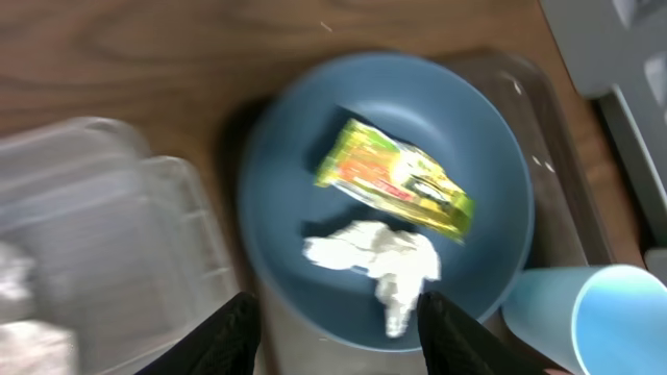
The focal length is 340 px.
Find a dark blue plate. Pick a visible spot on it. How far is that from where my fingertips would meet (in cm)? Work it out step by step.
Where the fingertips would meet: pixel (332, 308), depth ~ 9.5 cm
Dark blue plate: pixel (390, 89), depth ~ 26.5 cm
Forward = object depth - fingertip depth = 26.5 - 9.5 = 17.0 cm
Right of the fingertips ~ 4.4 cm
Down from the fingertips ~ -11.2 cm
Distance = sqrt(forward**2 + right**2 + down**2) = sqrt(17.0**2 + 4.4**2 + (-11.2)**2) = 20.8 cm
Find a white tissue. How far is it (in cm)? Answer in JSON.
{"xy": [397, 254], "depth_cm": 23.6}
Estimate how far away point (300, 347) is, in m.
0.251
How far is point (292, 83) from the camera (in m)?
0.282
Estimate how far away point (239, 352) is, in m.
0.078
